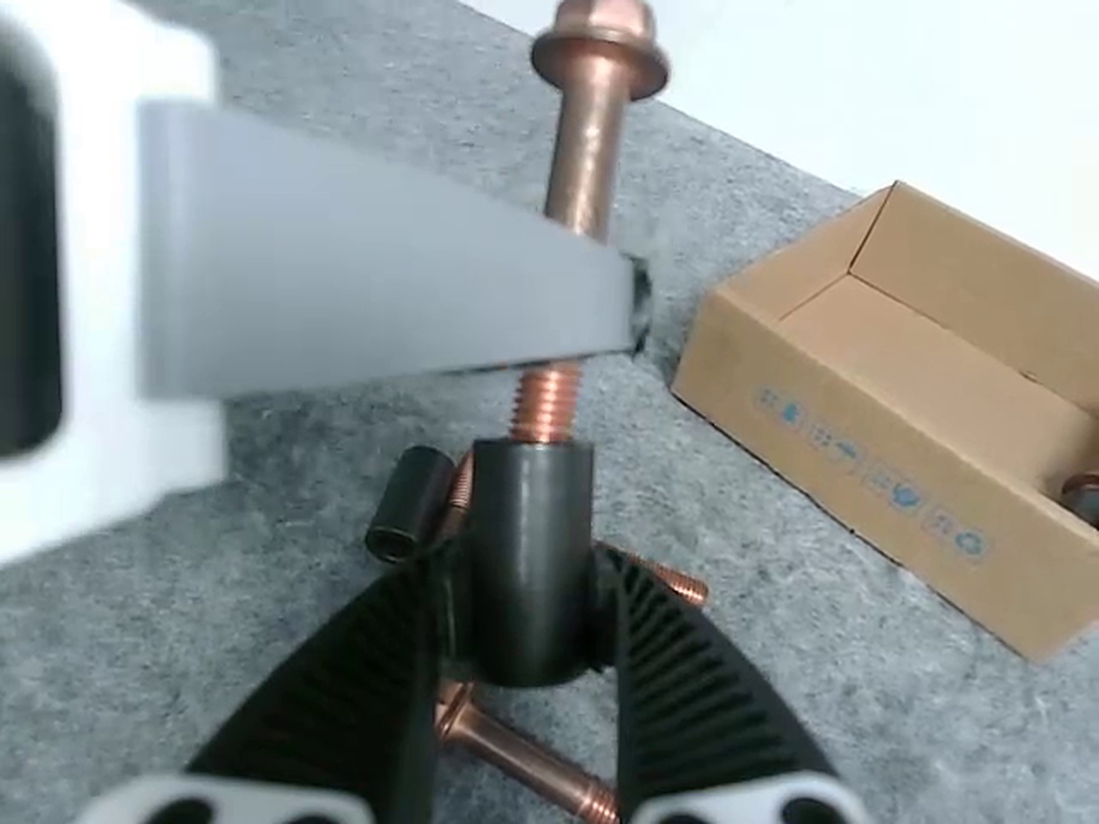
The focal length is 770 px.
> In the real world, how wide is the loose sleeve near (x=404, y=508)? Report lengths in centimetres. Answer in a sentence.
The loose sleeve near (x=404, y=508) is roughly 1.9 cm across.
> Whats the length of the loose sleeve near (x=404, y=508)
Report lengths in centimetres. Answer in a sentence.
The maximum extent of the loose sleeve near (x=404, y=508) is roughly 3.8 cm.
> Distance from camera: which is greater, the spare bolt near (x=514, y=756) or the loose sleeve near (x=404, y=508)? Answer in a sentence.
Between the loose sleeve near (x=404, y=508) and the spare bolt near (x=514, y=756), the one that lies farther from the camera is the loose sleeve.
